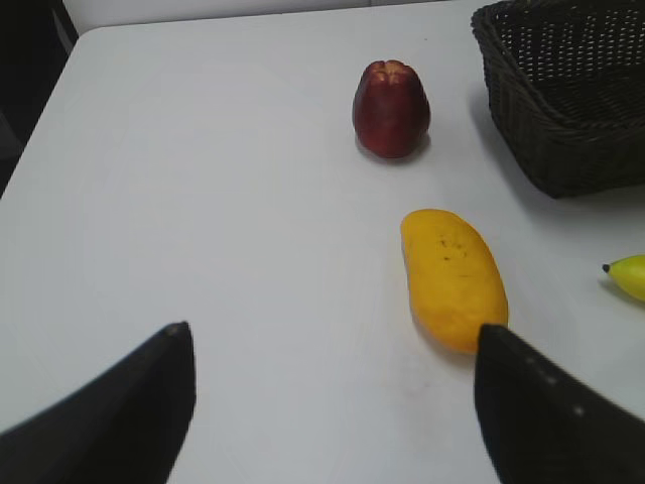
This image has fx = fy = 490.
### Is the spot at [350, 224] nearer the camera than the spot at [93, 323] is? Yes or no?
no

### Say how far the spot at [350, 224] is from the spot at [287, 313]. Answer in centimetres.
9.8

### Report the depth value at the spot at [215, 392]. Answer in centimetres.
32.5

